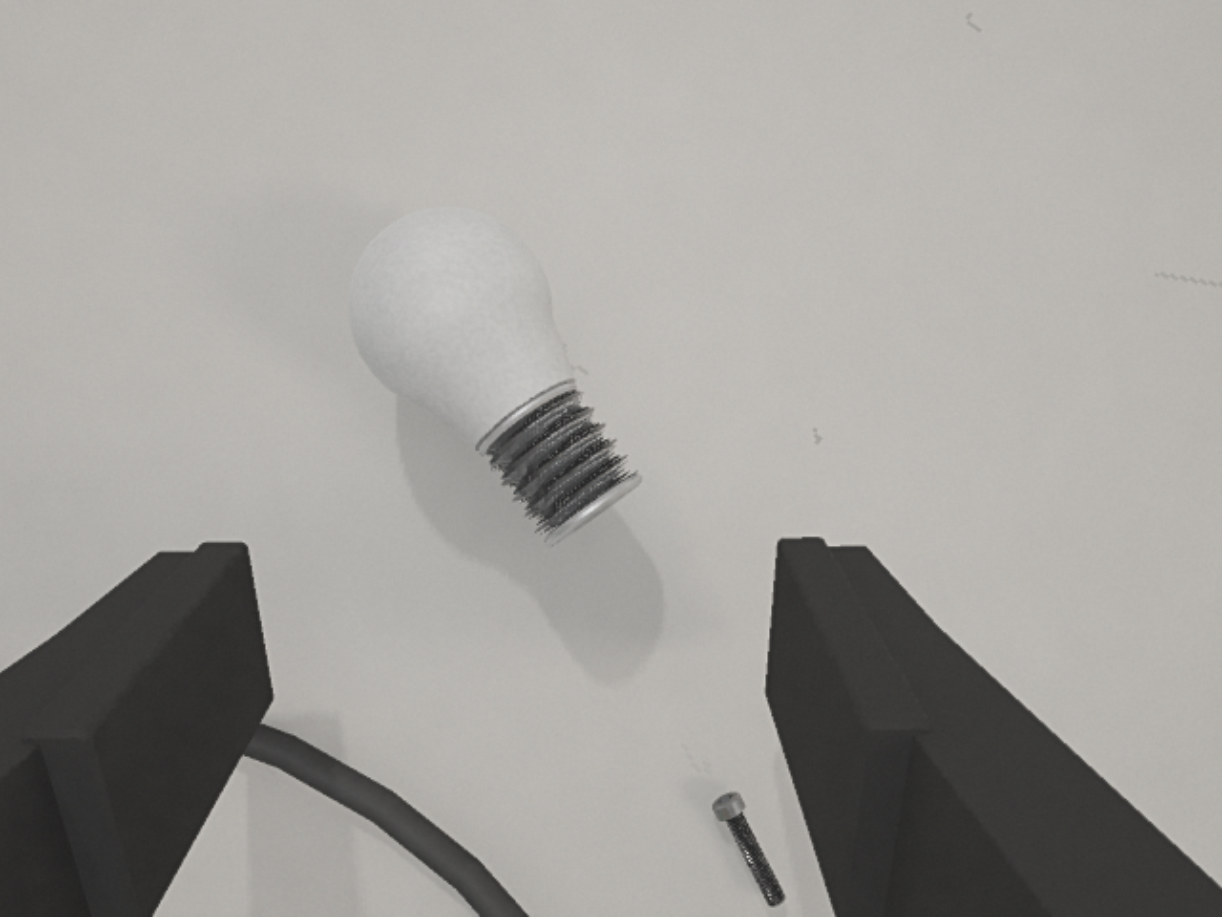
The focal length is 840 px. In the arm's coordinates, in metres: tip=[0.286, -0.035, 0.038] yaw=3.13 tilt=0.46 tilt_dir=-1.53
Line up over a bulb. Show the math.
Bulb: pixel (485, 358)
Going straight down, the gripper lands at: (529, 610)
Offset right in the image ~ -0.002 m
Offset up in the image ~ 0.034 m
Image right, in the arm's axes = (cos(yaw), sin(yaw)) = (cos(3.13), sin(3.13)) = (-1.000, 0.012)
Image up, in the arm's axes = (-sin(yaw), cos(yaw)) = (-0.012, -1.000)
Move = offset right * image right + offset up * image up = -0.002 * (-1.000, 0.012) + 0.034 * (-0.012, -1.000) = (0.002, -0.034) m
Target = tip + move = (0.286, -0.035) + (0.002, -0.034) = (0.288, -0.069) m
Distance to move = sqrt(0.002**2 + (-0.034)**2) = 0.034 m
Lined up already (within 0.02 m)? 0.034 >= 0.02, so no
